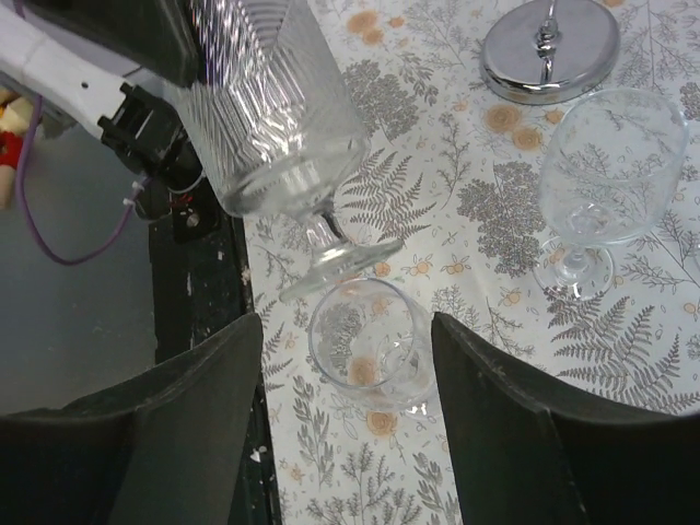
In terms of distance to the camera, between the surface at (409, 387) and the surface at (138, 415) the larger belongs to the surface at (409, 387).
Measured from the camera, the surface at (371, 361) is 41.7 centimetres away.
Looking through the camera, the surface at (172, 400) is about 7.6 centimetres away.
The depth at the surface at (129, 271) is 58.4 centimetres.
Of the surface at (419, 329) and the surface at (583, 190), the shallower in depth is the surface at (583, 190).
